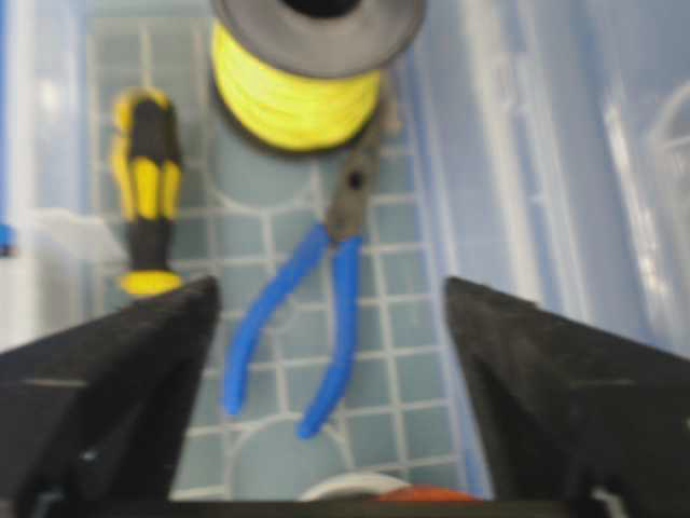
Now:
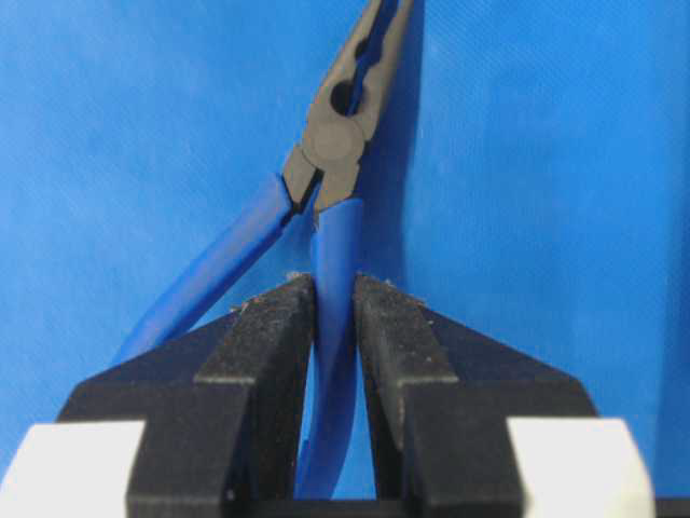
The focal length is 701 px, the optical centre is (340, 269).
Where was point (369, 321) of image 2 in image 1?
on the gripper
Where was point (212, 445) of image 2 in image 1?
on the gripper
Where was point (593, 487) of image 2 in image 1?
on the gripper
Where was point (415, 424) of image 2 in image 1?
on the gripper
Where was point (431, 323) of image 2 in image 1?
on the gripper
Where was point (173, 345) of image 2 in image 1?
on the gripper
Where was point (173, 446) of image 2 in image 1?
on the gripper
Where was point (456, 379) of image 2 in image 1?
on the gripper
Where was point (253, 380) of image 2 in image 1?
on the gripper
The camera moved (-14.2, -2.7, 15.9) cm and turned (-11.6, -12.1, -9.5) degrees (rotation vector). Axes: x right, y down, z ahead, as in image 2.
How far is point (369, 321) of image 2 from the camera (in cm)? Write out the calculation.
Match in image 1: it moves with the camera, so can't triangulate
Estimated depth ≈ 12.4 cm
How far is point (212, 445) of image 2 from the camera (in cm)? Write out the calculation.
Match in image 1: it moves with the camera, so can't triangulate
Estimated depth ≈ 7.1 cm
